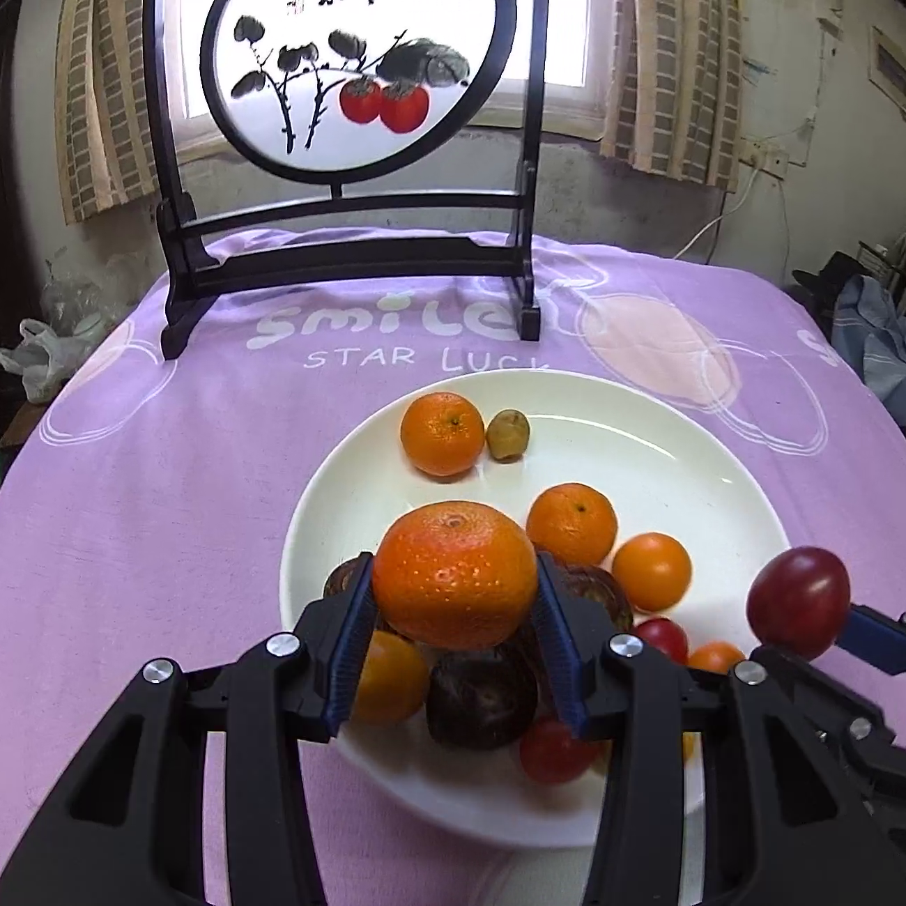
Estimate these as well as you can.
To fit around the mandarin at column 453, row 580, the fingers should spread 41 mm.
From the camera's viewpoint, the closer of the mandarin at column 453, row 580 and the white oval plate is the mandarin.
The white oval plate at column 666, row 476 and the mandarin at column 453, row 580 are 195 mm apart.
